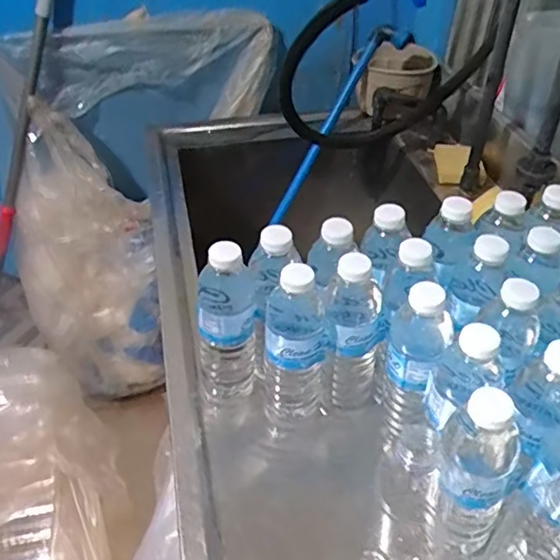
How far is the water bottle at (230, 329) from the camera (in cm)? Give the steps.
Edges: (226, 240), (226, 399)
True span ≈ 17.0 cm
Apparent span = 399 − 240 = 159 px
Focal length ≈ 570 px
Depth = focal length × true span / apparent span = 570 × 17.0 / 159 = 60.9 cm
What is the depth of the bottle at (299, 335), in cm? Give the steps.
Edges: (291, 262), (291, 427)
True span ≈ 17.1 cm
Apparent span = 427 − 262 = 165 px
Depth = focal length × true span / apparent span = 570 × 17.1 / 165 = 59.1 cm
